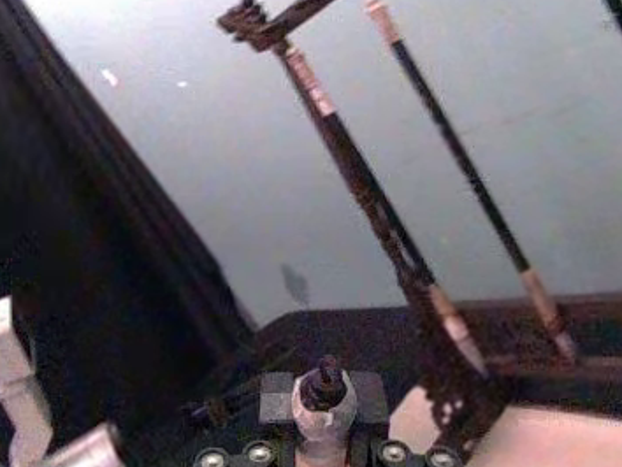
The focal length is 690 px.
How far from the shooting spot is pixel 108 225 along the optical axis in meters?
1.120

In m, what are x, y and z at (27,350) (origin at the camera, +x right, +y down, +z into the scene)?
(-0.182, 0.075, 0.445)

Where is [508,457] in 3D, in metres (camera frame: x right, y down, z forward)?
(0.138, 0.156, 0.502)

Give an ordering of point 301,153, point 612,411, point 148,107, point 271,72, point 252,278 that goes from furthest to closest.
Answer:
1. point 252,278
2. point 148,107
3. point 301,153
4. point 271,72
5. point 612,411

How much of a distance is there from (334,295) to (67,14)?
1.934 ft

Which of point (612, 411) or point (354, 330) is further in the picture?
point (354, 330)

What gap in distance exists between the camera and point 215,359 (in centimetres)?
116.8

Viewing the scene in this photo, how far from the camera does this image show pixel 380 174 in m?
0.740

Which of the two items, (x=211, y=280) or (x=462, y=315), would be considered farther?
(x=211, y=280)

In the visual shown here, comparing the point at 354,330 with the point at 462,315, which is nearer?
the point at 462,315

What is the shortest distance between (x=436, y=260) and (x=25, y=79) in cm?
73.9

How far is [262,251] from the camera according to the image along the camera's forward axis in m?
1.028

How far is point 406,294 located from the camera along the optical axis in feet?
1.695

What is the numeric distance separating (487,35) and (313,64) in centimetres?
21.3

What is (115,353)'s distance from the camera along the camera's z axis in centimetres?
108.8

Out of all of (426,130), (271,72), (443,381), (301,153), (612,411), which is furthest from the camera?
(301,153)

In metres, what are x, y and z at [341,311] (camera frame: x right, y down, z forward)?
(0.041, 0.103, 0.943)

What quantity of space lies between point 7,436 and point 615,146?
0.878m

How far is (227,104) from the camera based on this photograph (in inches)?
34.10

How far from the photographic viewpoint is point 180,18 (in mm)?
826

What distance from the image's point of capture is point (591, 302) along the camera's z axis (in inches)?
15.95

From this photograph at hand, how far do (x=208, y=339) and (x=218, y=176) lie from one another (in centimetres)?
31.3

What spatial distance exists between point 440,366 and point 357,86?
11.69 inches
